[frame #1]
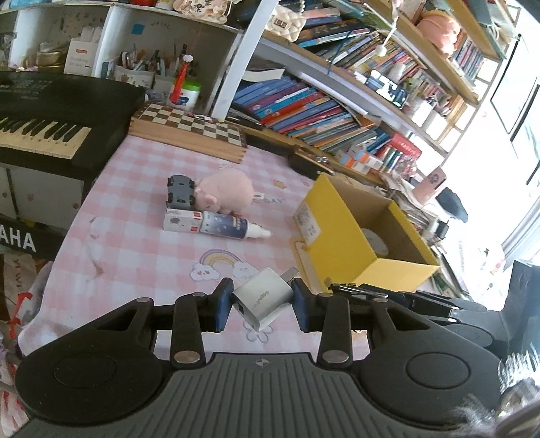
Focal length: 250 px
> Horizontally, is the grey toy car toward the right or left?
left
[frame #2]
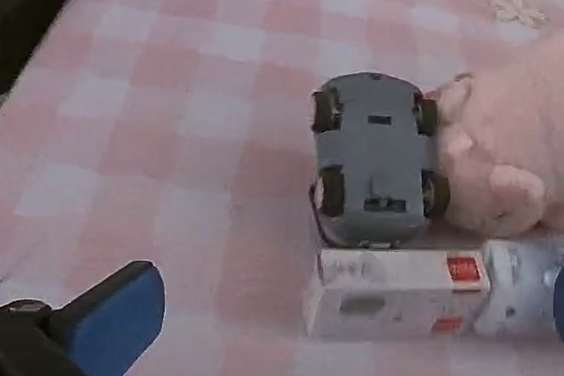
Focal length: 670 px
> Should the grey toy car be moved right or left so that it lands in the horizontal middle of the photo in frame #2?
left
